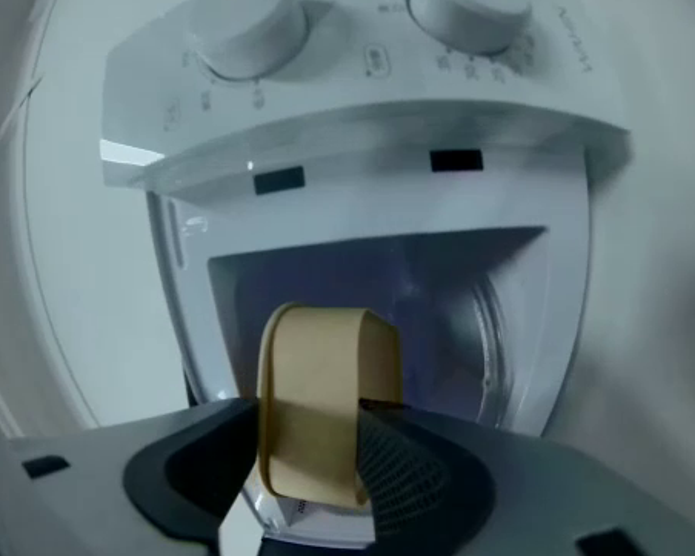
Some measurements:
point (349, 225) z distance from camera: 10.4 centimetres
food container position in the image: (312, 401)
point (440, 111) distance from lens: 7.6 centimetres
